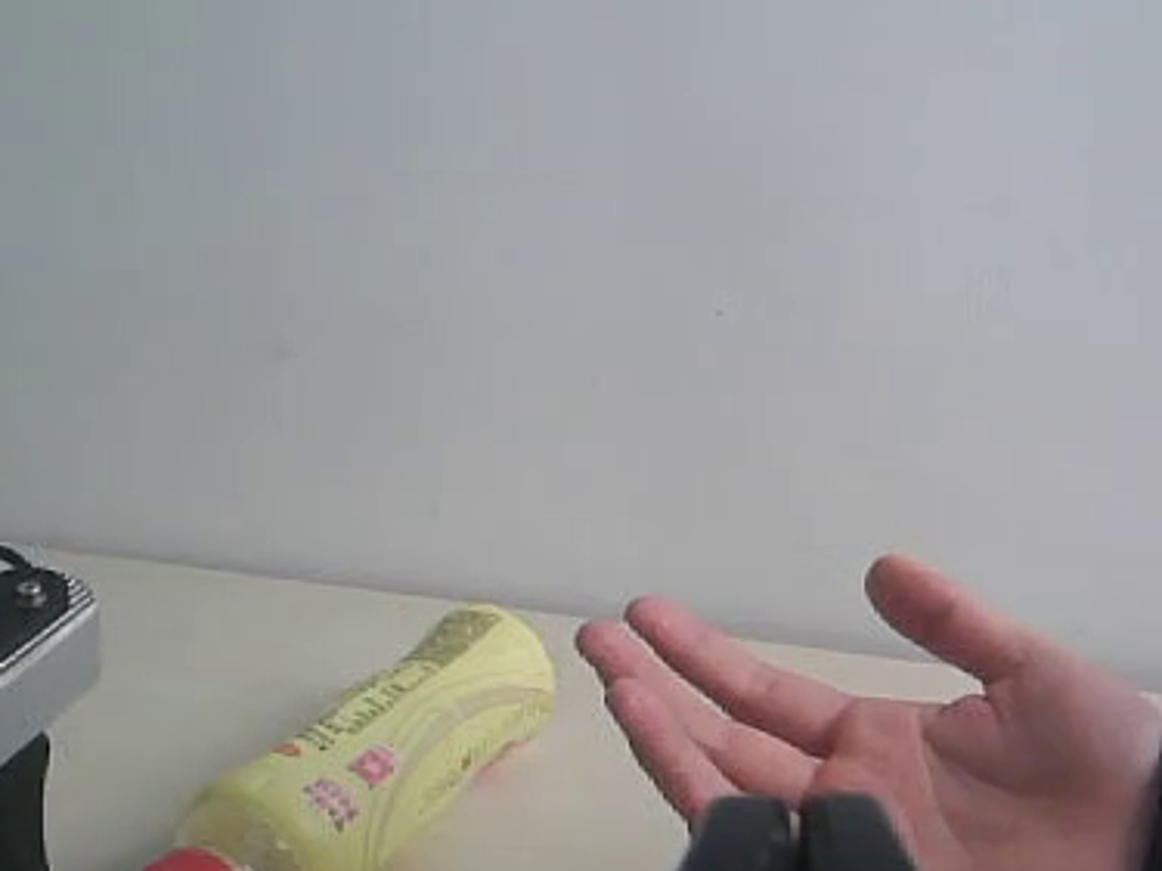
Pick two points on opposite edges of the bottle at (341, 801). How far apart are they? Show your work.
Actual span ≈ 5.7 cm
Edges: (293, 740), (387, 859)
Span in pixels = √((387 − 293)² + (859 − 740)²) = 152 px
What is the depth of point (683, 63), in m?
0.669
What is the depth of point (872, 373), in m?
0.707
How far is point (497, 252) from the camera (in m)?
0.723
